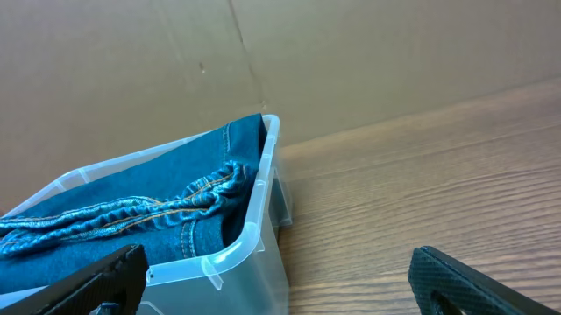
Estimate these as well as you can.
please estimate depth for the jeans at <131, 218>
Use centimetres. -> About 25.2 centimetres from the camera.
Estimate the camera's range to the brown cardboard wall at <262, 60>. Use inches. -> I'd say 22.6 inches.
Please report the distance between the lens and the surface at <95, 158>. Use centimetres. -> I'd say 71.0 centimetres.
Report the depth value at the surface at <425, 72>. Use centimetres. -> About 56.2 centimetres.
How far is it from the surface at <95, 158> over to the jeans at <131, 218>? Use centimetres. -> Around 56.6 centimetres, point to point.
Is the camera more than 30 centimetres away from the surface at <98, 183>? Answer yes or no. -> yes
